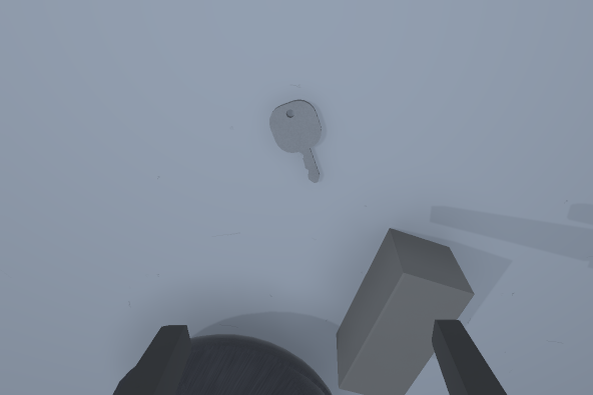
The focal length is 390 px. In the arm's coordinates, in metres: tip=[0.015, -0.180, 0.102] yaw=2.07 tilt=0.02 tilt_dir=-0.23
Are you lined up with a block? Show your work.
Block: pixel (398, 315)
Going straight down, the gripper lands at: (316, 174)
Offset right in the picture ≈ 0.040 m
Offset up in the picture ≈ -0.060 m
Picture right, in the arm's axes = (cos(yaw), sin(yaw)) = (cos(2.07), sin(2.07)) = (-0.479, 0.878)
Picture up, in the arm's axes = (-sin(yaw), cos(yaw)) = (-0.878, -0.479)
Move = offset right · picture right + offset up · picture up = 0.040 · (-0.479, 0.878) + (-0.060) · (-0.878, -0.479) = (0.034, 0.064) m
Goal = tip + move = (0.015, -0.180) + (0.034, 0.064) = (0.049, -0.116) m
Distance to move = √(0.034² + 0.064²) = 0.072 m
Lined up (within 0.02 m)? 0.072 ≥ 0.02, so no
